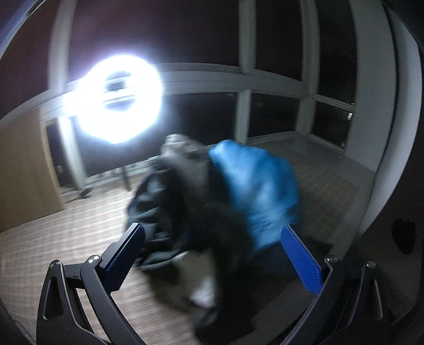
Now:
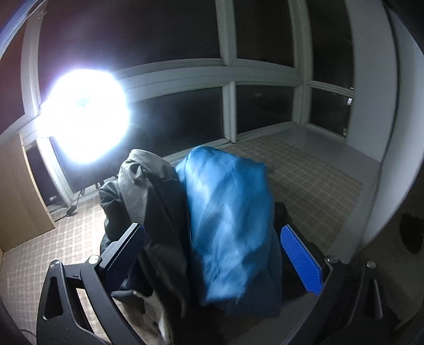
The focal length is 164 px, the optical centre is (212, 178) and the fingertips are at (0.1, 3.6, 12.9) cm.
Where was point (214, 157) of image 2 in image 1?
[245, 147]
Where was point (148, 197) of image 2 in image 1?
[203, 167]
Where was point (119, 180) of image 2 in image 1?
[166, 155]
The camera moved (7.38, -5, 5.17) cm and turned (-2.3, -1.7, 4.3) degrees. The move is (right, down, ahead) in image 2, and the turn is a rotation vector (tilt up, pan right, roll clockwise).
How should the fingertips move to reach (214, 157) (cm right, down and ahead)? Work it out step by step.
Match in image 1: (245, 147)
Lens distortion: small
With the camera's turn undone = (245, 147) rotated by (2.3, 1.7, -4.3) degrees = (248, 137)
Shift in x = 248 - 214 = 34 px
Pixels from centre = 248 - 212 = 36 px
Depth = (focal length × move right - pixels from centre × move ahead) / shift = (164 × 7.38 - 36 × 5.17) / 34 = (1210.32 - 186.12) / 34 = 1024.2 / 34 = 30.1 cm
Right of the camera = (x - centre x) × depth / focal length = (214 - 212) × 30.1 / 164 = 0.4 cm
Down from the camera = (y - centre y) × depth / focal length = (157 - 178) × 30.1 / 164 = -3.9 cm
From the fingertips = (right, down, depth) - fingertips = (0.4, -3.9, 30.1) - (0.1, 3.6, 12.9) = (0.3, -7.5, 17.2) cm
Between the fingers? no
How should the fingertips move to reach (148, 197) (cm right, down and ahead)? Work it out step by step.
Match in image 1: (203, 167)
Lens distortion: too large to triangulate
Depth ≈ 20.3 cm
Right of the camera ≈ -8.4 cm
Down from the camera ≈ 2.4 cm
From the fingertips = (right, down, depth) - fingertips = (-8.4, 2.4, 20.3) - (0.1, 3.6, 12.9) = (-8.5, -1.2, 7.4) cm
Between the fingers? no
